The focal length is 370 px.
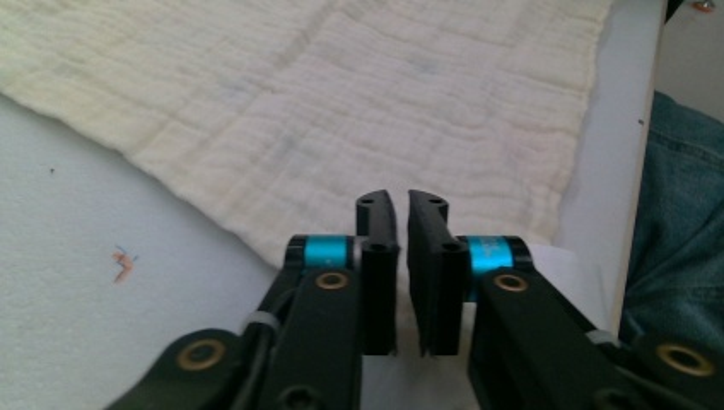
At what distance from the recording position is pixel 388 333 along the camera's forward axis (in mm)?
81

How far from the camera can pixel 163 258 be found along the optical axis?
0.12 metres

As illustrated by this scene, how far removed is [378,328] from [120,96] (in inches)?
6.25

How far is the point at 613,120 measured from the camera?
0.18 meters

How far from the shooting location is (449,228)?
0.438 ft

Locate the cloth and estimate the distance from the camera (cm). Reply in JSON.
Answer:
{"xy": [342, 110], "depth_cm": 16.8}

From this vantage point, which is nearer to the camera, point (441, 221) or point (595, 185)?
point (441, 221)

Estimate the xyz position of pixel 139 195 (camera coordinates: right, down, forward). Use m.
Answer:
(-0.083, -0.004, 0.137)

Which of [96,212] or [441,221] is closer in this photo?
[441,221]

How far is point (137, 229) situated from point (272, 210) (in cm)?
4.7

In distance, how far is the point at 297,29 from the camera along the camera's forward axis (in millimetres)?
201

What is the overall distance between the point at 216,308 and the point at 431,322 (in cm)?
7.1

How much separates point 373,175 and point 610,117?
12.4 centimetres

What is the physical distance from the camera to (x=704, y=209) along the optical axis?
24.5 centimetres

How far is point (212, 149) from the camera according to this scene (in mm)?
151

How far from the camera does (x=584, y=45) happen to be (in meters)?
0.21

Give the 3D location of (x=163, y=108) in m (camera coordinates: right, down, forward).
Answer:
(-0.087, -0.042, 0.162)
